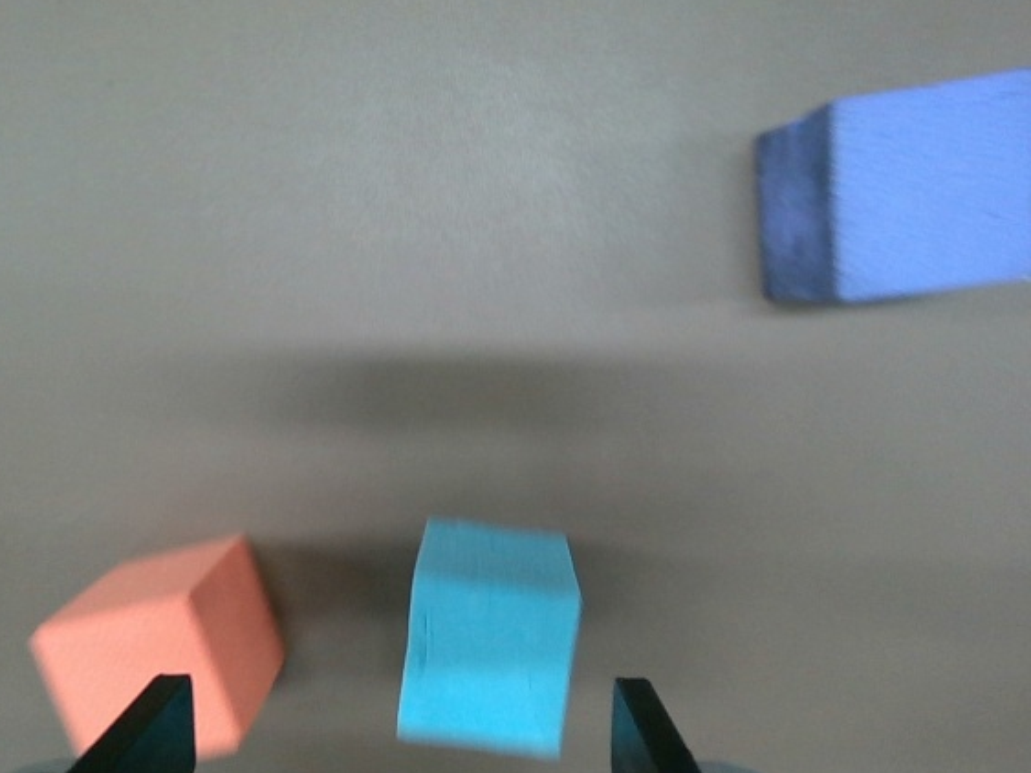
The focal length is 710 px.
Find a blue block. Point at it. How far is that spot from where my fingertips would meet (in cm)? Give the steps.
Where the fingertips would meet: at (406, 694), depth ≈ 16.4 cm
Blue block: at (894, 193), depth ≈ 20.7 cm
Forward = object depth − fingertip depth = 20.7 − 16.4 = 4.3 cm
Right of the fingertips ≈ 14.1 cm
Down from the fingertips ≈ -13.1 cm
Distance = √(forward² + right² + down²) = √(4.3² + 14.1² + (-13.1)²) = 19.7 cm
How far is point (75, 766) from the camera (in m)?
0.12
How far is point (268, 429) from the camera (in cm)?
29.2
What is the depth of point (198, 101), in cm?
26.6
